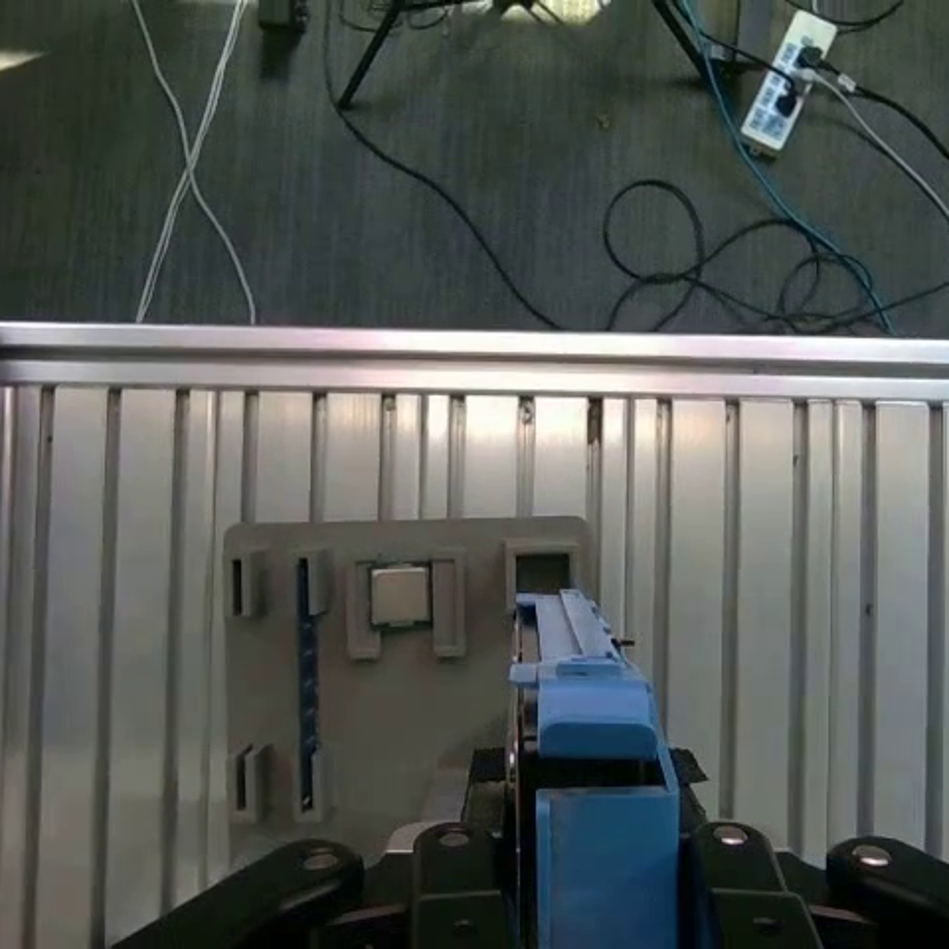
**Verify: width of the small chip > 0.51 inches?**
Yes

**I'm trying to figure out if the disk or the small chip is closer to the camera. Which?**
The disk

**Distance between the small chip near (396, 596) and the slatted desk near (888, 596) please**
11 inches

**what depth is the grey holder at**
17 inches

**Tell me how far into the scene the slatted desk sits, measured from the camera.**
18 inches

